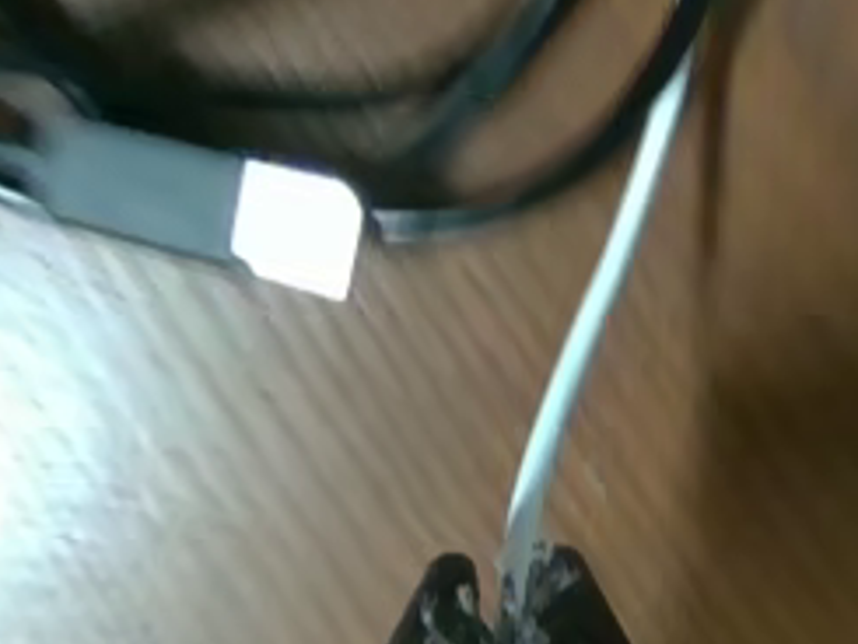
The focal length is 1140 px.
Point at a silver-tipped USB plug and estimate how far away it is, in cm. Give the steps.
Position in the image: (306, 229)
Edge pixels: (38, 153), (358, 244)
Size in the image = √((358 − 38)² + (244 − 153)²) = 333 px
Actual size ≈ 4.2 cm
Distance = focal length × actual size ÷ size in the image = 1140 × 4.2 ÷ 333 = 14.4 cm
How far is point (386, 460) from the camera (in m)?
0.15
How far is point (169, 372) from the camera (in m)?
0.15
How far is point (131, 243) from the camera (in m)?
0.15
